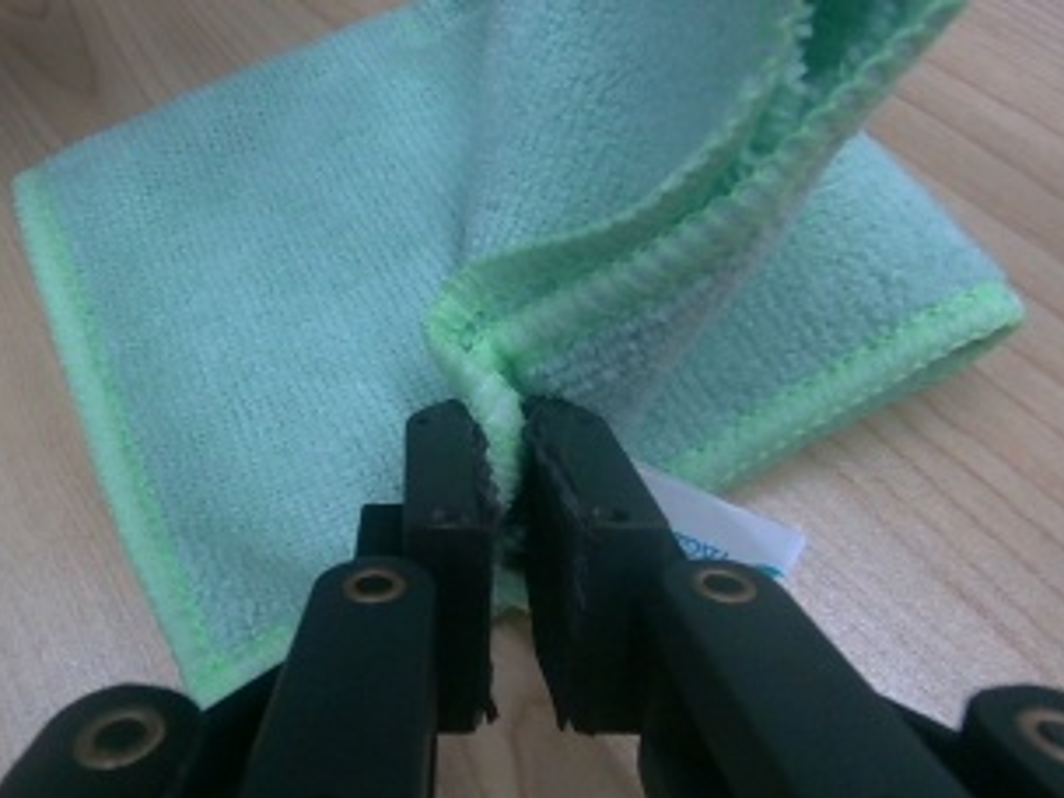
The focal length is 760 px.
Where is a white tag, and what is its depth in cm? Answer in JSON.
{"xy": [726, 533], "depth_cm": 9.4}
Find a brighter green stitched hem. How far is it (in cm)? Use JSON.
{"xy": [943, 341], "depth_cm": 9.4}
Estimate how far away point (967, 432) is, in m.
0.113
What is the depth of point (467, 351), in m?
0.097
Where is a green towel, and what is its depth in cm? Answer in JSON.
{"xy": [474, 208], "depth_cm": 11.1}
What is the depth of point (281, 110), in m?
0.159
